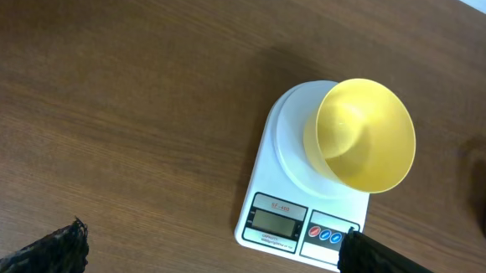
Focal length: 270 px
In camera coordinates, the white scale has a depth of 317 mm.
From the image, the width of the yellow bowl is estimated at 111 mm.
